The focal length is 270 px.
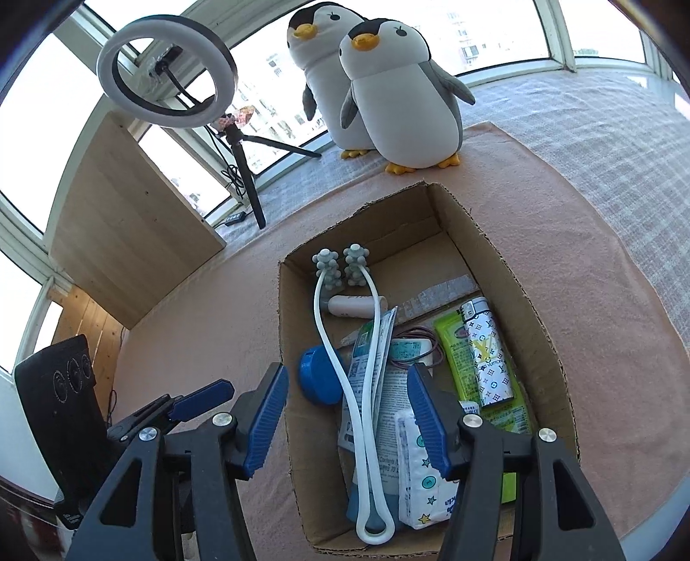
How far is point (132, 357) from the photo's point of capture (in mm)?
567

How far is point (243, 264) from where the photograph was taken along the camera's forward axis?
0.425 meters

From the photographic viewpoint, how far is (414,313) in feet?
0.745

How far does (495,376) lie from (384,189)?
0.909 ft

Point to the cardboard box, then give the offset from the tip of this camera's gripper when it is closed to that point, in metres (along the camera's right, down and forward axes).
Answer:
(512,310), offset (0.109, -0.029, 0.023)

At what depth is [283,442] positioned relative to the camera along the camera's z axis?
23.4 cm

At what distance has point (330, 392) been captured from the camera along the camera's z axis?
0.663ft

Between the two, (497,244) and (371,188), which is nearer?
(497,244)

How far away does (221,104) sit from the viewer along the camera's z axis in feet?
0.925

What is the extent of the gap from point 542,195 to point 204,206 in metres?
0.711

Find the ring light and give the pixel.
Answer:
(166,71)

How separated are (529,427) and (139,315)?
0.900m

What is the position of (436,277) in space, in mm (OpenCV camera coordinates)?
(82, -20, 232)

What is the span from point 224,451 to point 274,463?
8.12 inches

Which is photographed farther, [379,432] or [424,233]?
[424,233]

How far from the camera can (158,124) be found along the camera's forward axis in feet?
1.009

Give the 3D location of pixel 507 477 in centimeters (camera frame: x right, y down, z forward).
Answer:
(9.6, 10.6, 11.1)

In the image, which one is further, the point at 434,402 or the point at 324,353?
the point at 324,353

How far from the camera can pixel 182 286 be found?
1.785 feet
